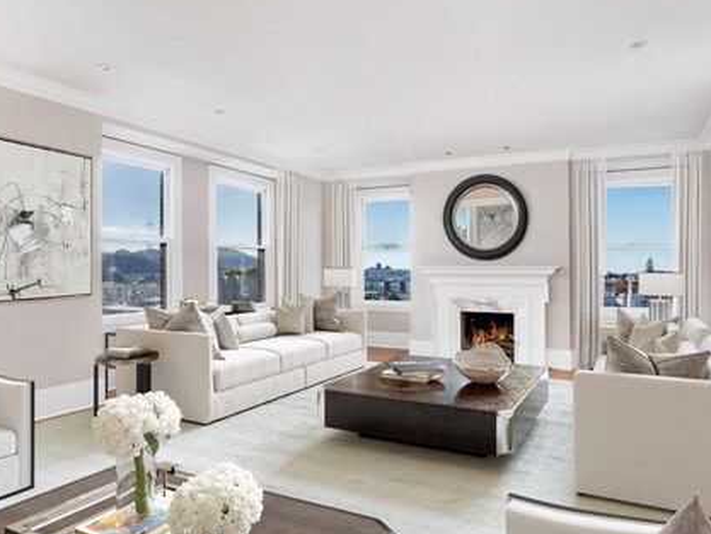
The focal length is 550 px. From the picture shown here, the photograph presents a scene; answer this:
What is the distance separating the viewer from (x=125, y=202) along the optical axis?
18.0ft

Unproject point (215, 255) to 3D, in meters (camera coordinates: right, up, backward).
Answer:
(-1.57, 0.14, -6.37)

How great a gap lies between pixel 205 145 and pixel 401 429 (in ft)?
12.8

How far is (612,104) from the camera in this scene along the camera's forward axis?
4628mm

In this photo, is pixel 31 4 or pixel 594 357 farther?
pixel 594 357

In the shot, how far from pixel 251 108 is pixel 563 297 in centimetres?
408

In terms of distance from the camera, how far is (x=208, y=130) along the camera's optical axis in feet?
19.0

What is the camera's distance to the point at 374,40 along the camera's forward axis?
3.41m

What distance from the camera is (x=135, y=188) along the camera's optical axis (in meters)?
5.59

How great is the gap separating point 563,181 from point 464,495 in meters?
4.59

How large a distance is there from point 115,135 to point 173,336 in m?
2.06

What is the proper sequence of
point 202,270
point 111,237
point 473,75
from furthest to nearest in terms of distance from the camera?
point 202,270, point 111,237, point 473,75

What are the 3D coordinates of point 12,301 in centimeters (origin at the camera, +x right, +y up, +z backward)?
(-250, -25, -422)

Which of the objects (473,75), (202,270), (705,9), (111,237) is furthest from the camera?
(202,270)

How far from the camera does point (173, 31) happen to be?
337 centimetres

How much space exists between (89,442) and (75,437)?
0.18m

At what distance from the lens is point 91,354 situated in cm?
480

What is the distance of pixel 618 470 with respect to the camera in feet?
8.71

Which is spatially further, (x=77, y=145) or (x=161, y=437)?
(x=77, y=145)

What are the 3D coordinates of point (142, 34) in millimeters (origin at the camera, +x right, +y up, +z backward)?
(-1285, 1408, -3428)

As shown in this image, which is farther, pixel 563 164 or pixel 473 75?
pixel 563 164

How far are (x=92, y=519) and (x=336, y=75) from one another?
325 centimetres

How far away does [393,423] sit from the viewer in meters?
3.49
